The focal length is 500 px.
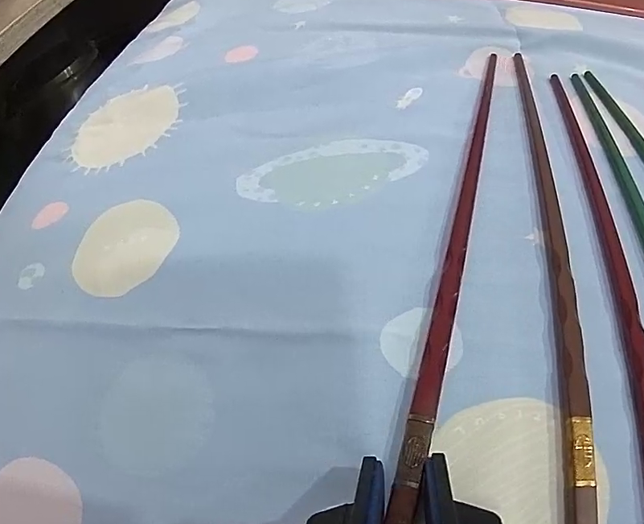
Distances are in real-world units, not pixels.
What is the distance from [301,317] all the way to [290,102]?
0.391 ft

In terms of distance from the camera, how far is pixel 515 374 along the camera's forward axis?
0.430ft

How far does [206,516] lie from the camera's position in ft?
0.387

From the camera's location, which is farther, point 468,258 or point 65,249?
point 65,249

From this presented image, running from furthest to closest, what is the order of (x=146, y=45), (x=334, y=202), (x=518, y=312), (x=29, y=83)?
(x=29, y=83), (x=146, y=45), (x=334, y=202), (x=518, y=312)

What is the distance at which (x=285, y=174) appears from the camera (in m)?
0.195

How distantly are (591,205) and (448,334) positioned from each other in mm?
82

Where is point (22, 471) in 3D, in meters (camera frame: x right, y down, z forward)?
(-0.103, 0.063, 0.132)

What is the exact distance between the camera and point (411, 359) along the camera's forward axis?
0.139 metres

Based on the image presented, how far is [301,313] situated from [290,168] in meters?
0.068

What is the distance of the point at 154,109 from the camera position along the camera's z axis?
24.5 cm

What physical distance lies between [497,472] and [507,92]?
17.7cm

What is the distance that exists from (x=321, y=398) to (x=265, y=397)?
0.053 feet

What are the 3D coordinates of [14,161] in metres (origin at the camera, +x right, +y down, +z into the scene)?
(-0.355, -0.127, 0.482)

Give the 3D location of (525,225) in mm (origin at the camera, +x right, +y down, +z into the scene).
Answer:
(71, -14, 164)

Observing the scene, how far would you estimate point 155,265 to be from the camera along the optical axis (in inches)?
6.89

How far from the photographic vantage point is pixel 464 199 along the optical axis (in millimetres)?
174

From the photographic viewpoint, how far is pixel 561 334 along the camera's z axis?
0.136 meters

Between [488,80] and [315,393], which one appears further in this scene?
[488,80]

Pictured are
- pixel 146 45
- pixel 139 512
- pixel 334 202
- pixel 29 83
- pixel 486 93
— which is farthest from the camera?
pixel 29 83

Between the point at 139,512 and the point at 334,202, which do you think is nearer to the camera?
the point at 139,512

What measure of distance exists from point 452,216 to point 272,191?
0.223 ft

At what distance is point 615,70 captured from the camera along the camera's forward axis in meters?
0.228
